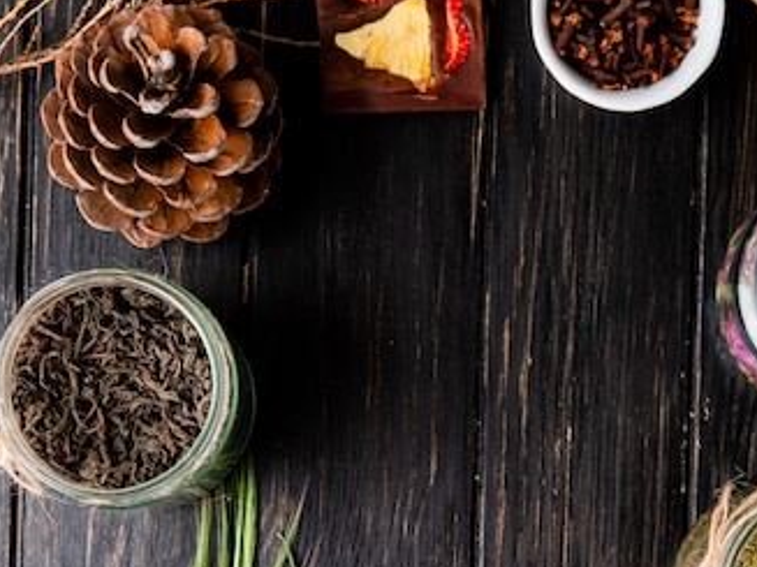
distance from camera to the strawberry slice at (x=454, y=26)?
70.1 cm

Checking: how far is the pine cone from my camera right now?
66.1 cm

What's the depth to the spot at (x=318, y=49)?
70.9 cm

what is distance of the spot at (x=582, y=457) to the camera
71.5 cm

Quick one: depth of the spot at (x=218, y=510)?
71.2 cm

